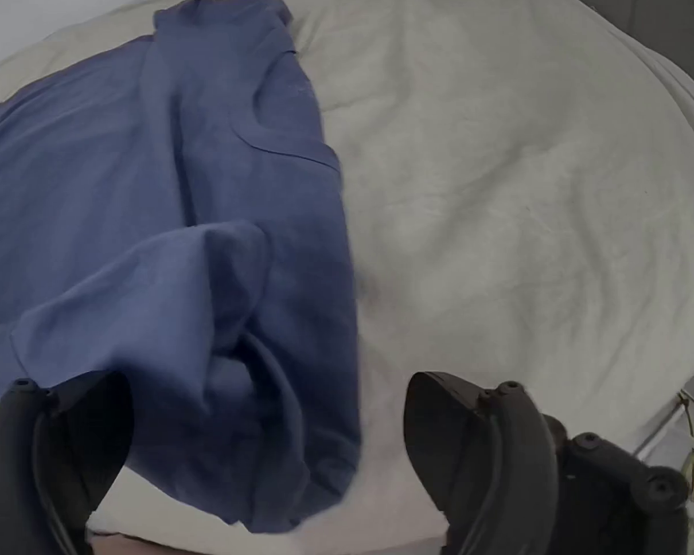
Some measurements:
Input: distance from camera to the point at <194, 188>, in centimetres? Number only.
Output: 18.0
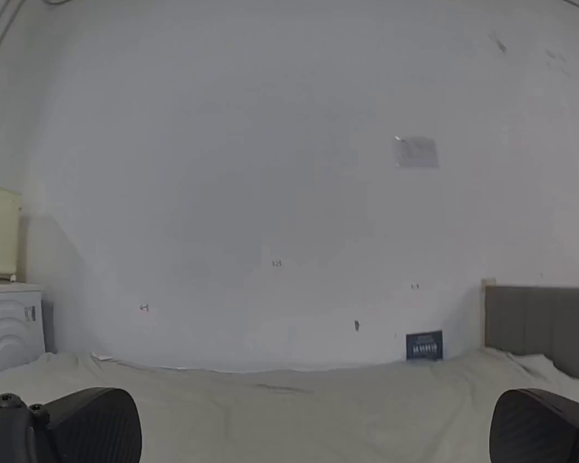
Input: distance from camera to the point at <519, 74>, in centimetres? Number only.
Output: 141.9
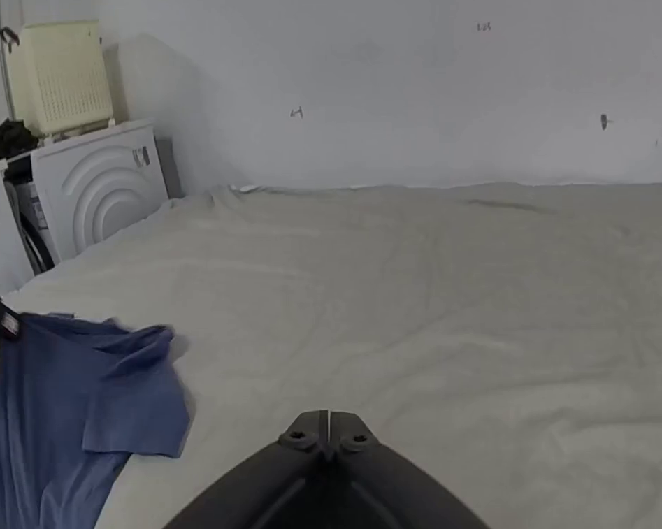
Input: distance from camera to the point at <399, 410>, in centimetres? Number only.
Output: 37.9
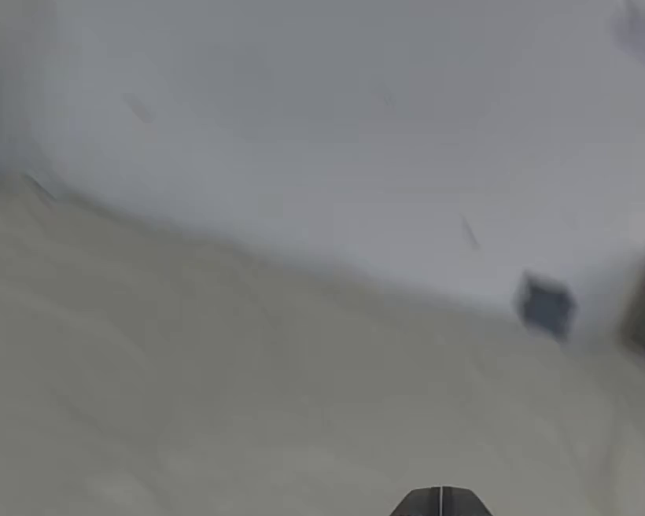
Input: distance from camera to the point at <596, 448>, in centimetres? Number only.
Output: 62.5
